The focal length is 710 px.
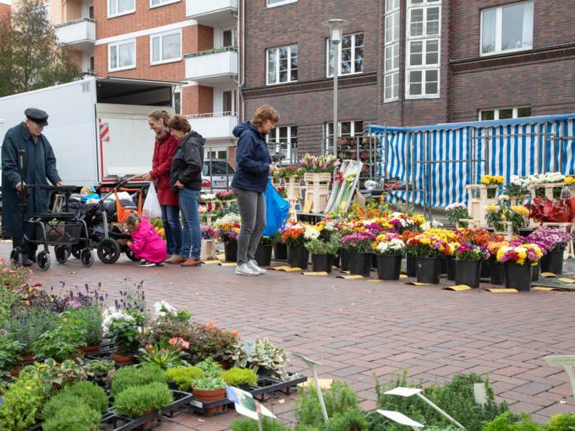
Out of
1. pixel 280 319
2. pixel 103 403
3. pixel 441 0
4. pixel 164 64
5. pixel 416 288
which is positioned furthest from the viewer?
pixel 164 64

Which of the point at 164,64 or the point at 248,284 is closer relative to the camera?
the point at 248,284

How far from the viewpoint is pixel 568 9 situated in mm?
23005

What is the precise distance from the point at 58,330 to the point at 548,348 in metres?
3.57

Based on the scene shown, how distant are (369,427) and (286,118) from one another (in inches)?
1152

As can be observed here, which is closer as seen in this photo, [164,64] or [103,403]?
[103,403]

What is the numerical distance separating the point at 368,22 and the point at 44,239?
21.4 meters

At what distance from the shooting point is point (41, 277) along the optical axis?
30.1 ft

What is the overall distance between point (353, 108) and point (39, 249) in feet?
60.6

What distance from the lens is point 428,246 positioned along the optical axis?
9179mm

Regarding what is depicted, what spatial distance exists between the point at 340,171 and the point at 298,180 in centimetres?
184

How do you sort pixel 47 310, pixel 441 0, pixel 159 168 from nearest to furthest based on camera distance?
pixel 47 310 → pixel 159 168 → pixel 441 0

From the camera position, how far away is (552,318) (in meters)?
6.77

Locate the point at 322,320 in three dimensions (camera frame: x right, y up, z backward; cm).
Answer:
(32, -96, -650)

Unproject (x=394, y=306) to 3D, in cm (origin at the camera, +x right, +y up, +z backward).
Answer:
(110, -93, -733)

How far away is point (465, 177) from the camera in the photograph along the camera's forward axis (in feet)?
57.6

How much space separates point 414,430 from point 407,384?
95 cm

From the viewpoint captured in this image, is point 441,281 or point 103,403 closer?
point 103,403

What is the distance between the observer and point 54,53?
33709mm

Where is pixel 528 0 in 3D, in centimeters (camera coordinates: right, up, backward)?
(807, 722, -2404)

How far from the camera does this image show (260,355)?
440cm

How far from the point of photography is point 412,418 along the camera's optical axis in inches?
118

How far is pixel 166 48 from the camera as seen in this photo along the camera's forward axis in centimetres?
3798
